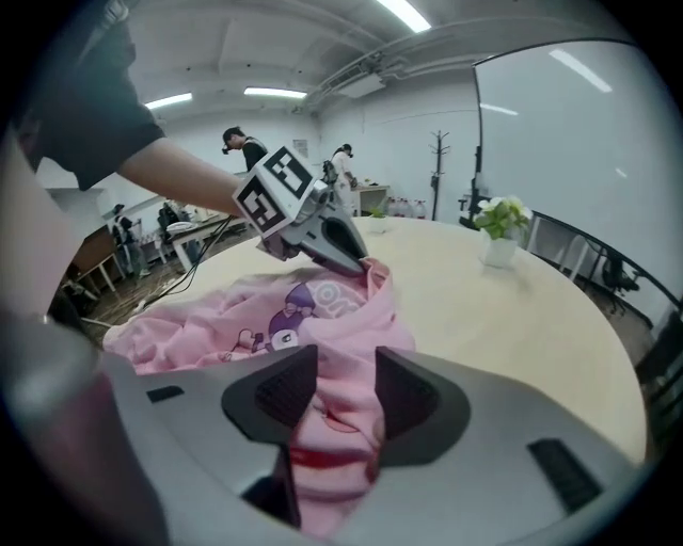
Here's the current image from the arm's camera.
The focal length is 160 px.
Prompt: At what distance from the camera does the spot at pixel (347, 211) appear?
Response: Roughly 2926 millimetres

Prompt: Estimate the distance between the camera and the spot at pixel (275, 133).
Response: Roughly 3357 millimetres

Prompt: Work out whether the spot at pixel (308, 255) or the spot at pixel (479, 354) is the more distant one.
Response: The spot at pixel (308, 255)

